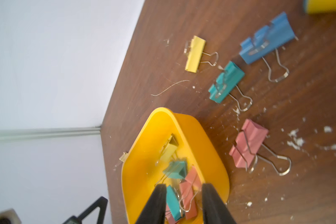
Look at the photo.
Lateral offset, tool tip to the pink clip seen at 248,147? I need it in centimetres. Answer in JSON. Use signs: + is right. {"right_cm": 8.6}
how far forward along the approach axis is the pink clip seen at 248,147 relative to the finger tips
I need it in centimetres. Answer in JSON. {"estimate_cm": 7.3}
